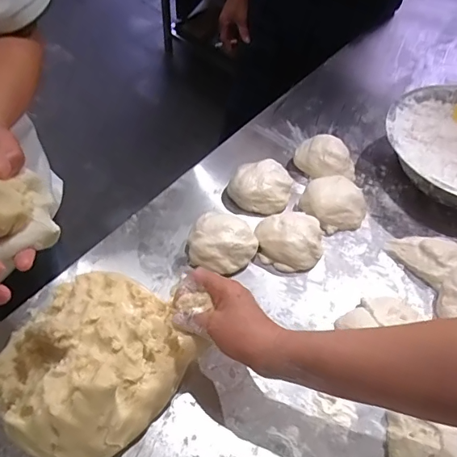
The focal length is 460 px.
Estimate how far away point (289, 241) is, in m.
0.64
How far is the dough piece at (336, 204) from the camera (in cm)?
71.7
